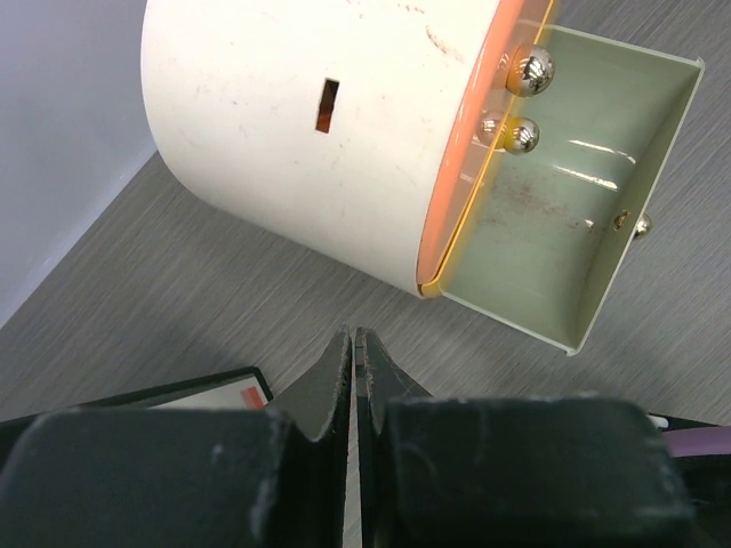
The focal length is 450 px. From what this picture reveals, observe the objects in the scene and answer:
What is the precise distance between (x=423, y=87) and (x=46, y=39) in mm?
334

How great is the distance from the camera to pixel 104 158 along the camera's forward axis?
458 mm

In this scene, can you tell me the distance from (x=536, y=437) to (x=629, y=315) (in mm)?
405

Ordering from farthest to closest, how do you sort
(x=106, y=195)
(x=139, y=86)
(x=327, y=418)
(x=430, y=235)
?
(x=106, y=195) → (x=139, y=86) → (x=430, y=235) → (x=327, y=418)

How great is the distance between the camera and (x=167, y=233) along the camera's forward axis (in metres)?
0.480

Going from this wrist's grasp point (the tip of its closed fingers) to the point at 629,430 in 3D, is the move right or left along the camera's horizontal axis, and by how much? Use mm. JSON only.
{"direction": "right", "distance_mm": 23}

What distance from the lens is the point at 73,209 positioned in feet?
1.569

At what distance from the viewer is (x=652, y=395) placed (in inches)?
14.51

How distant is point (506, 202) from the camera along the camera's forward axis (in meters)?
0.390

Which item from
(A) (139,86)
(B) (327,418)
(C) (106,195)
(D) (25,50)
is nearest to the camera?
(B) (327,418)

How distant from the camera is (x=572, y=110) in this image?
0.371 meters

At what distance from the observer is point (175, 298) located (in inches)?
18.53

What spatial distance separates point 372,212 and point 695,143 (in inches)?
13.34

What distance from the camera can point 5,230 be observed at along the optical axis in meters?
0.436

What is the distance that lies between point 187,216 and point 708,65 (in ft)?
1.672

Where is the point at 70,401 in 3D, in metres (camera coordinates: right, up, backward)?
(-0.324, -0.137, -0.485)

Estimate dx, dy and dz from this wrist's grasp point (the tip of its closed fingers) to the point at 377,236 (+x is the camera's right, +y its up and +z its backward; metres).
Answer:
(0.009, 0.037, -0.070)

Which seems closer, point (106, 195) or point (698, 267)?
point (698, 267)

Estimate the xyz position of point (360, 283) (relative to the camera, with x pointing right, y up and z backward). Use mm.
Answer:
(-6, -7, -430)

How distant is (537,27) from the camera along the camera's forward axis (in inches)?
8.96

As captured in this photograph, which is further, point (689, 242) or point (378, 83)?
point (689, 242)

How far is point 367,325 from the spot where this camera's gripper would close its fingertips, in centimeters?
27.7

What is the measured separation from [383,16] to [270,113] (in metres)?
0.064

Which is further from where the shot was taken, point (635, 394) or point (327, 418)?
point (635, 394)

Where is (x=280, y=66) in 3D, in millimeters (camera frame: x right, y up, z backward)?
(-38, 92, -195)

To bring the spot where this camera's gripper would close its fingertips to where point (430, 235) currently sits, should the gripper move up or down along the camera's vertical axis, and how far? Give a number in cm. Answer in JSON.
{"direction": "up", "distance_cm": 3.7}

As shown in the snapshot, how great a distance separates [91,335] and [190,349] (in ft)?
0.402
